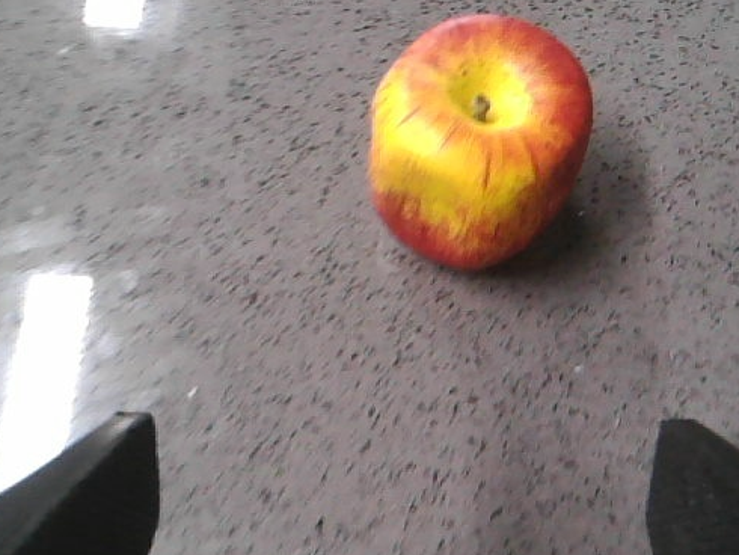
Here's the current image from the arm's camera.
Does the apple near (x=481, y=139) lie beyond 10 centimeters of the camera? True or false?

true

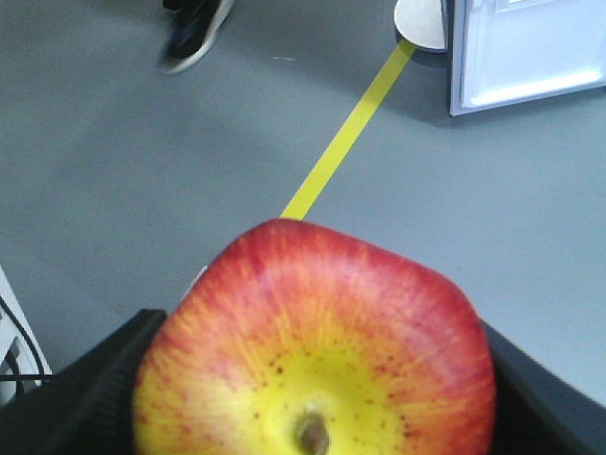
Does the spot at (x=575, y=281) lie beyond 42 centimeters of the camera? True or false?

true

